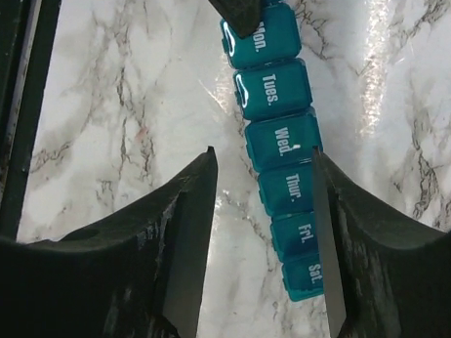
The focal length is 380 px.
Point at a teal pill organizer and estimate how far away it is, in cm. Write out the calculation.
Position in the image: (272, 91)
Edges: (237, 98), (309, 82)
Size in the image = sqrt((309 - 237)**2 + (98 - 82)**2) = 74 px
True size ~ 3.8 cm
Distance from the camera = focal length * true size / size in the image = 380 * 3.8 / 74 = 19.5 cm
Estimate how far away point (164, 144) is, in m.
0.294
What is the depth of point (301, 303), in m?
0.269
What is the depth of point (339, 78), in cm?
27.9
